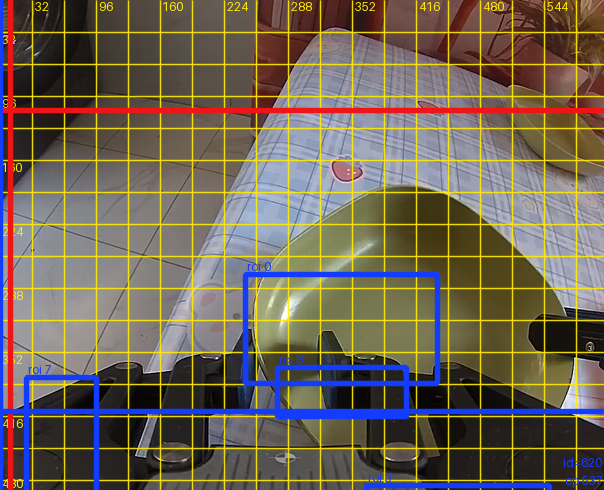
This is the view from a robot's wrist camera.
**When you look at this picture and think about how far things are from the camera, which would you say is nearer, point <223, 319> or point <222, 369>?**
point <222, 369>

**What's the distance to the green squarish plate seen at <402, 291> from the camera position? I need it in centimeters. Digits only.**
18.6

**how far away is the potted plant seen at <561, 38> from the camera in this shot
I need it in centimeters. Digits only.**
46.2

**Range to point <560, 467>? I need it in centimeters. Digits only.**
4.7

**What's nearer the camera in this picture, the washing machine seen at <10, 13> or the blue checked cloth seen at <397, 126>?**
blue checked cloth

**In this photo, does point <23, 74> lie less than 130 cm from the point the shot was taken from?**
yes

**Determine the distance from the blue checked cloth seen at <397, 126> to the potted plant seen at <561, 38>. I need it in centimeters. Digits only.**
43.5

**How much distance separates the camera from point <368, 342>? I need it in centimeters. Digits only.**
17.1

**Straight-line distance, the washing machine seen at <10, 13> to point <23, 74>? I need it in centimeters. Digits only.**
18.9

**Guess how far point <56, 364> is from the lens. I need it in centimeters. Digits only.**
61.8

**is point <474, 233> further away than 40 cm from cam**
no

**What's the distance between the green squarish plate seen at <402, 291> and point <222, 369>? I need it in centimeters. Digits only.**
11.1

